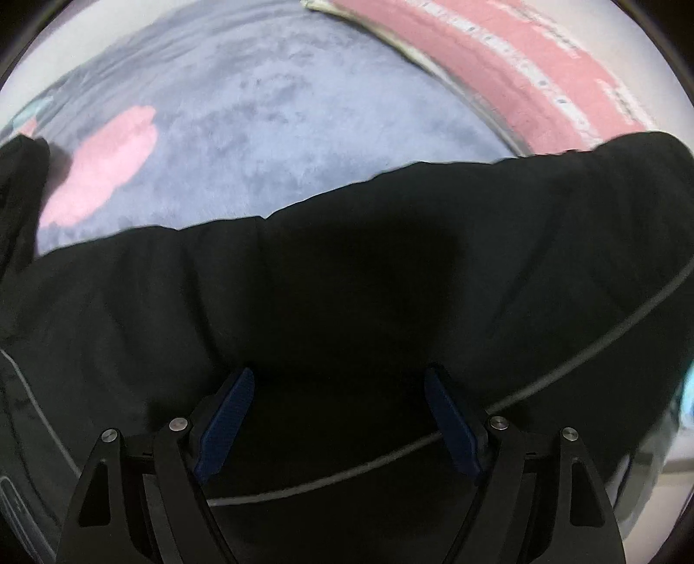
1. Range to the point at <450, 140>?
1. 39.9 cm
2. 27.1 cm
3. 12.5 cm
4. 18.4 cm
4
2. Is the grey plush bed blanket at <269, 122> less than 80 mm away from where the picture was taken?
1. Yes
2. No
2
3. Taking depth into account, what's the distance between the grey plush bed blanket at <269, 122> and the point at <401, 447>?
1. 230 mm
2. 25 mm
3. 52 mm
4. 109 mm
1
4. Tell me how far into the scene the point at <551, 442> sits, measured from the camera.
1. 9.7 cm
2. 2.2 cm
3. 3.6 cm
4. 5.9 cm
4
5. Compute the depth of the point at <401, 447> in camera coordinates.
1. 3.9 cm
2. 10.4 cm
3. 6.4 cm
2
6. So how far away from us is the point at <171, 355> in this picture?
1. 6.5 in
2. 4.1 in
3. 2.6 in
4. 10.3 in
2
